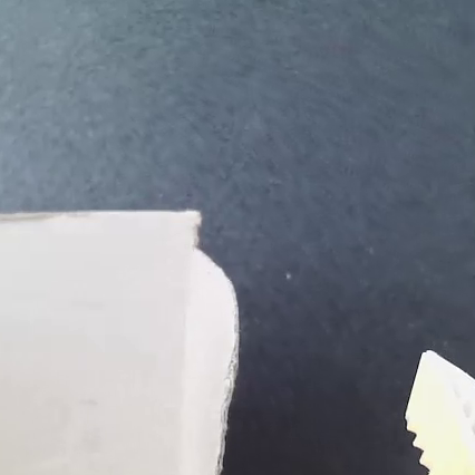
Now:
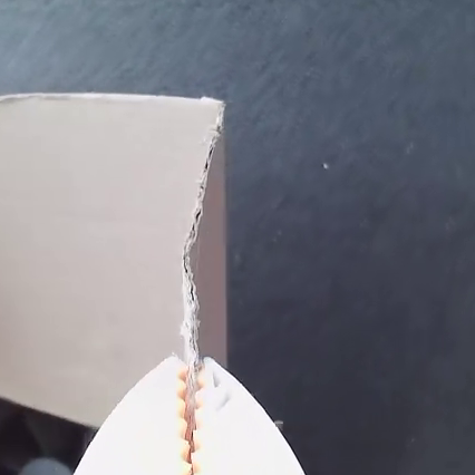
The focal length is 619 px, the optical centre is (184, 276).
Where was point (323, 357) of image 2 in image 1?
[292, 460]
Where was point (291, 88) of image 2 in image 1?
[252, 198]
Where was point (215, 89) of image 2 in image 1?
[179, 203]
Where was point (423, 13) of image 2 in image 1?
[382, 109]
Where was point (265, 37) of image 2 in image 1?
[227, 147]
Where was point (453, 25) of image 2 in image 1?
[412, 117]
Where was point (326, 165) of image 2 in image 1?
[288, 275]
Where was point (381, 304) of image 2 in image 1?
[347, 406]
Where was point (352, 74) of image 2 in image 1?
[313, 179]
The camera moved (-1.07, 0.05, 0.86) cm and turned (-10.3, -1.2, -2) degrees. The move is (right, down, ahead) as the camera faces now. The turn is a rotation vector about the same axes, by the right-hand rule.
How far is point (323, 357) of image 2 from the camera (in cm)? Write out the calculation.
Match in image 1: (292, 460)
Lens distortion: too large to triangulate
Depth ~ 29.1 cm
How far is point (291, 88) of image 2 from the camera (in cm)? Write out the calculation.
Match in image 1: (252, 198)
Lens distortion: too large to triangulate
Depth ~ 31.1 cm
